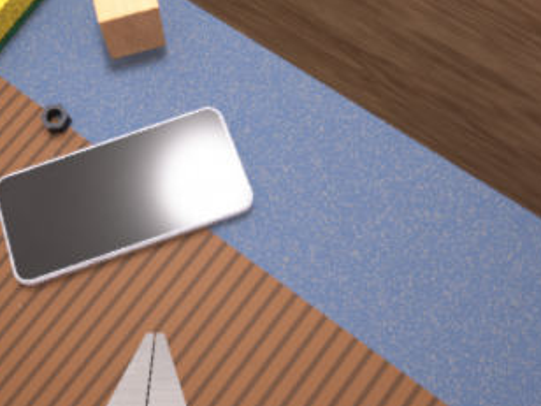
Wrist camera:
I'd like the distance from the camera to the block at (127, 7). Report lengths in m. Around 0.308 meters
Estimate the true distance between the block at (127, 7) and the phone at (122, 195). Report lengths in m. Around 0.111 meters
Depth of the point at (194, 67) from the viewer (m)? Around 0.340 meters
Along the viewing direction, how far away is the nut at (51, 115) (m)? Around 0.318 meters
Check: the phone at (122, 195) nearer than 0.6 meters to camera? Yes
